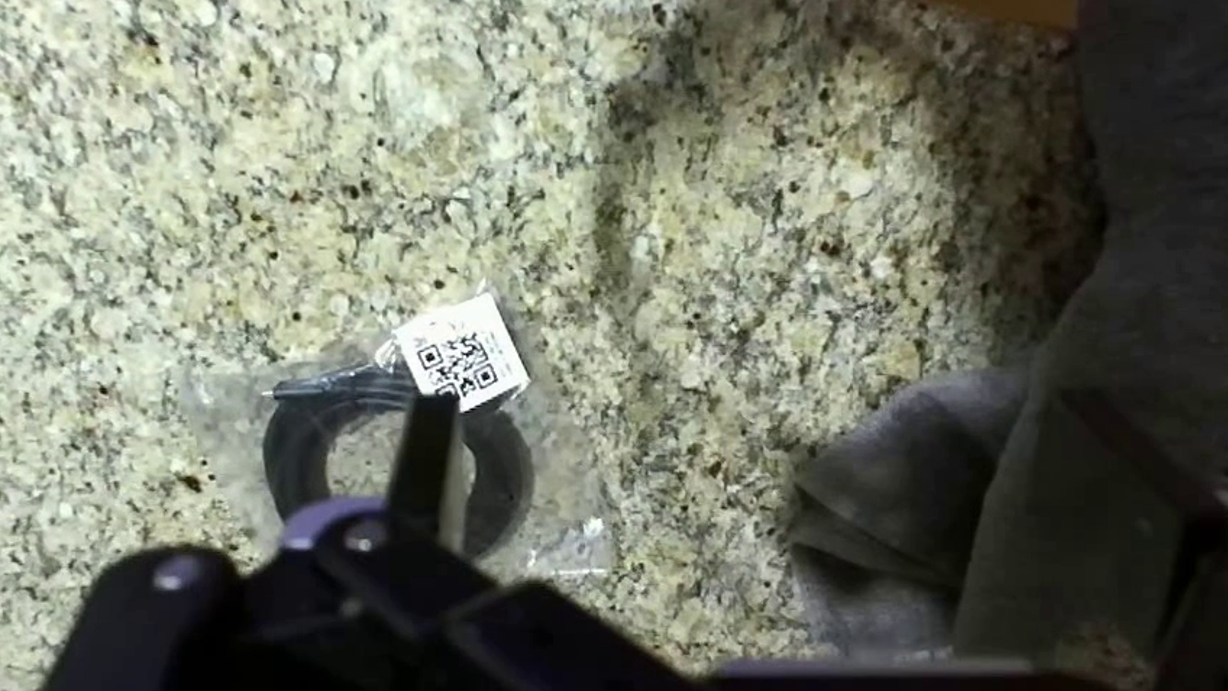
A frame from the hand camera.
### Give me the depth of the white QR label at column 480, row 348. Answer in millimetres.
Approx. 510 mm.

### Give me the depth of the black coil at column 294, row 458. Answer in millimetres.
Approx. 542 mm.

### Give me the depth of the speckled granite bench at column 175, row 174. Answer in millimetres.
Approx. 503 mm.

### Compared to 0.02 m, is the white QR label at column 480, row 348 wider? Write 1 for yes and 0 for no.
1

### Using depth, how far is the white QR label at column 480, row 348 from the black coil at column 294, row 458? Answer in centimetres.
Approx. 11.7 cm.

